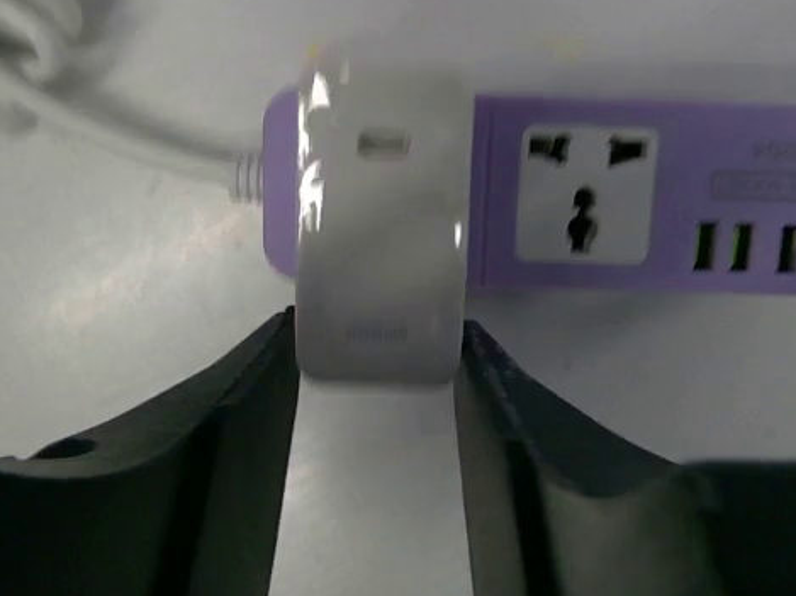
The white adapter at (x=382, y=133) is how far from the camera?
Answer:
It's roughly 11 cm from the lens.
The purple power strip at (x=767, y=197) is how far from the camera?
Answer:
It's roughly 17 cm from the lens.
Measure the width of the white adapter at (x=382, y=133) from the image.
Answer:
Approximately 3 cm.
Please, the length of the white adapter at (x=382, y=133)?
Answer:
I'd put the white adapter at (x=382, y=133) at 5 cm.
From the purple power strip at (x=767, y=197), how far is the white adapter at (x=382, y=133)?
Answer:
~11 cm
